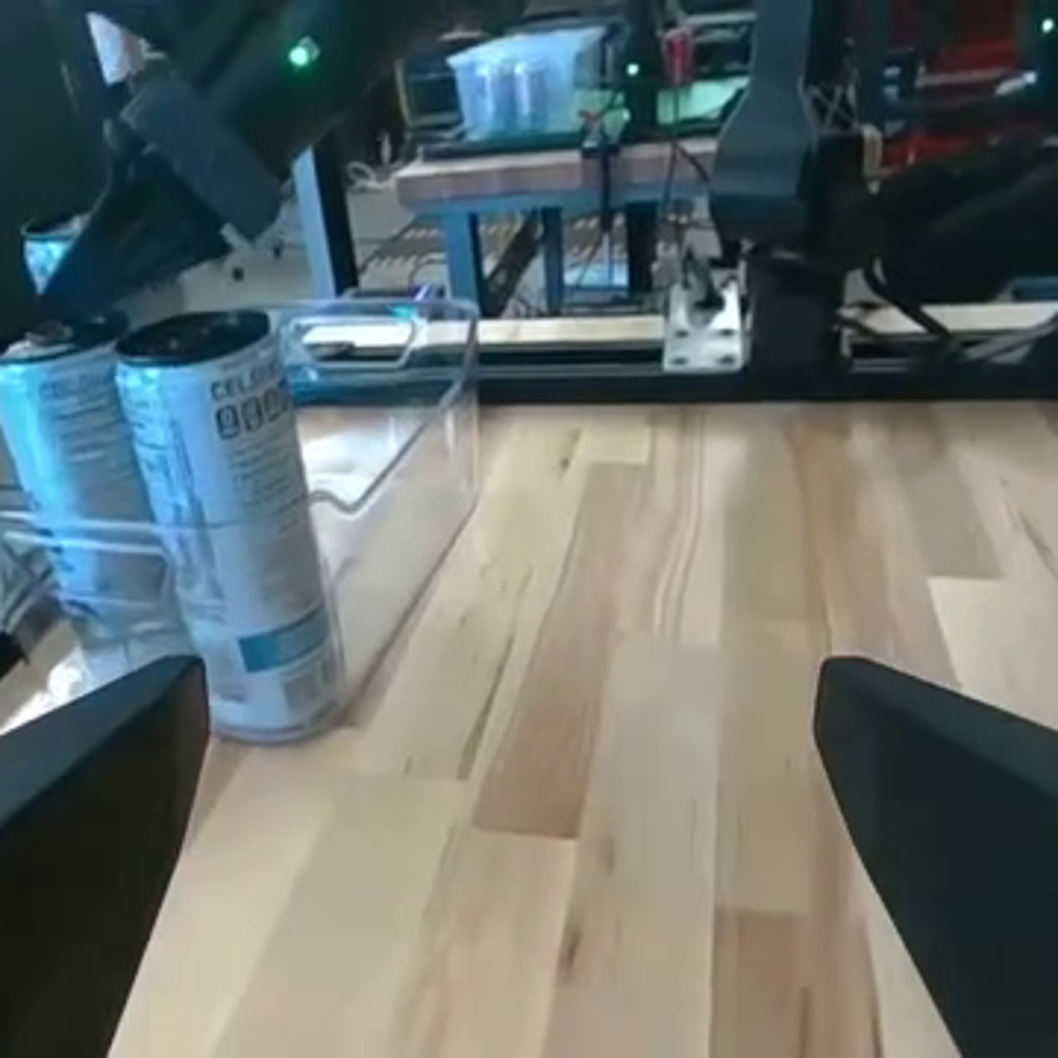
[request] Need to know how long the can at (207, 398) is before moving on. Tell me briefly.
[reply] The real-world length of the can at (207, 398) comes to approximately 0.162 meters.
